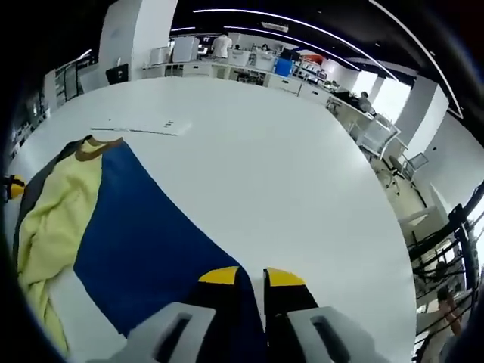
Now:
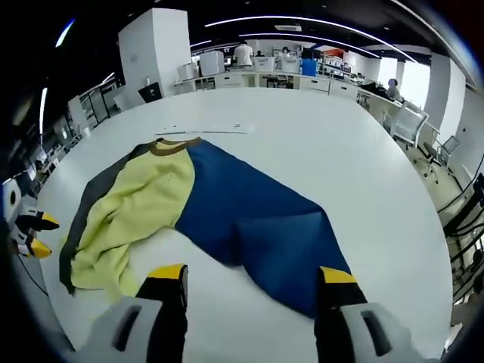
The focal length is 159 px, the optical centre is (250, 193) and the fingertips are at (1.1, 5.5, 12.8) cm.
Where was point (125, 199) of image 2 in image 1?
[43, 219]
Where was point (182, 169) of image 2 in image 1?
[89, 184]
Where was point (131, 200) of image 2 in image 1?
[45, 222]
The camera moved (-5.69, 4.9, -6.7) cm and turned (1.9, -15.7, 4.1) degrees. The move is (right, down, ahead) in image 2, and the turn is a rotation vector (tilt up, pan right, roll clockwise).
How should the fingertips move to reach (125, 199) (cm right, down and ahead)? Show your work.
Match in image 1: (43, 219)
Lens distortion: too large to triangulate
Depth: about 20.7 cm
Right of the camera: about -20.8 cm
Down from the camera: about 0.9 cm
From the fingertips = (right, down, depth) - fingertips = (-20.8, 0.9, 20.7) - (1.1, 5.5, 12.8) = (-21.9, -4.6, 7.9) cm
Between the fingers? no
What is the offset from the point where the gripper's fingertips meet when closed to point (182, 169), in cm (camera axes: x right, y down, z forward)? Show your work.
Match in image 1: (89, 184)
Lens distortion: too large to triangulate
Depth: about 24.8 cm
Right of the camera: about -11.3 cm
Down from the camera: about -4.2 cm
From the fingertips = (right, down, depth) - fingertips = (-11.3, -4.2, 24.8) - (1.1, 5.5, 12.8) = (-12.4, -9.7, 12.0) cm
Between the fingers? no
